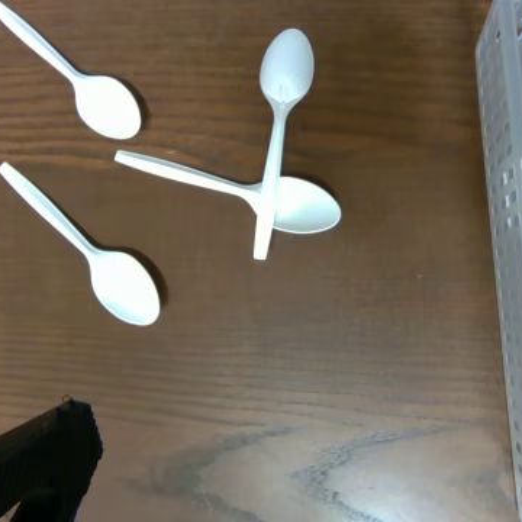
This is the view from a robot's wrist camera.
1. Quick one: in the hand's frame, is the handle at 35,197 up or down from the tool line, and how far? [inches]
Shift 1.4 in down.
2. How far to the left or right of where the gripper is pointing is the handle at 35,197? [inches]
It's 7.8 in to the left.
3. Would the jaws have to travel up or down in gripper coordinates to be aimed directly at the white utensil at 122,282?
It's down.
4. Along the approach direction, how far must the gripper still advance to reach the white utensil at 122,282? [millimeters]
Approx. 210 mm.
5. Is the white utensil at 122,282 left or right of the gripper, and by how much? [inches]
From here, 5.0 in to the left.
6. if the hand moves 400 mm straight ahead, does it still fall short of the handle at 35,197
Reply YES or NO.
NO.
